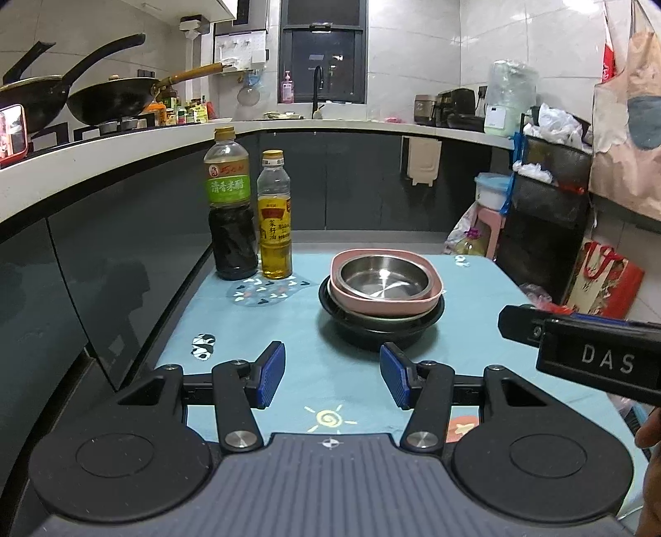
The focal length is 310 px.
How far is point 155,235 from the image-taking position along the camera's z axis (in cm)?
56.5

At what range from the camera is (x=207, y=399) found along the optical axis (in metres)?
0.093

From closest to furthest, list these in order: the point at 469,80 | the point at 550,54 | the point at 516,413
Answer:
the point at 516,413 < the point at 550,54 < the point at 469,80

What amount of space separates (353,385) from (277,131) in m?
1.664

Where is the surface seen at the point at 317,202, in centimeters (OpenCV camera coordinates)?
(-7.6, -46.2, 188.1)

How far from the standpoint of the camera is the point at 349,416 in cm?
30.2

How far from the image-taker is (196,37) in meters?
1.400

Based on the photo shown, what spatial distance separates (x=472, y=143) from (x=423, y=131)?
1.160 feet

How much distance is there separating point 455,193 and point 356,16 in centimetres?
160.2

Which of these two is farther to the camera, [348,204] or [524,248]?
[348,204]

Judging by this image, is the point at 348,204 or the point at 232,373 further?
the point at 348,204

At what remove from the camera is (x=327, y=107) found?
206.0cm

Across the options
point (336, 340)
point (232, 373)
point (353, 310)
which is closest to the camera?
point (232, 373)

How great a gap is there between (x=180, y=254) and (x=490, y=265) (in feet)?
2.401

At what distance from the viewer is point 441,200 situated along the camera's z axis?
6.157ft

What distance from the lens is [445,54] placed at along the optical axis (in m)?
1.874

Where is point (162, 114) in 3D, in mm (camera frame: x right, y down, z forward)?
(-754, -733, 1107)

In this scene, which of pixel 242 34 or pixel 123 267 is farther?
pixel 242 34

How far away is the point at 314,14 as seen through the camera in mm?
1759

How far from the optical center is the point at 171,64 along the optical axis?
1398 mm

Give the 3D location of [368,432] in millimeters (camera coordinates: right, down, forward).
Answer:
(39, 157, 283)

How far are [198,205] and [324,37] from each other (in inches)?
77.67

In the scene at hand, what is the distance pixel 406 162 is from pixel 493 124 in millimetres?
596
